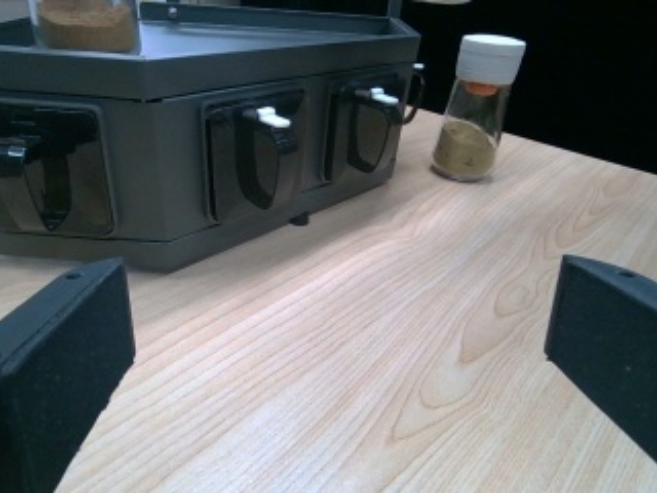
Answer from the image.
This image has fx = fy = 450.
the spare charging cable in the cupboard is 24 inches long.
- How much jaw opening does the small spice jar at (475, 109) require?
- 0.065 m.
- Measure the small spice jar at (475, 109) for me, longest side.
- 0.162 m.
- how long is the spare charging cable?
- 24 inches
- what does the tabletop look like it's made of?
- light wood, or a wood-look laminate
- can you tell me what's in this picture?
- a dark grey rack with black handled drawers sits on a light wood-grain table near a white-capped jar of brownish powder, with two dark gripper fingers at the sides.
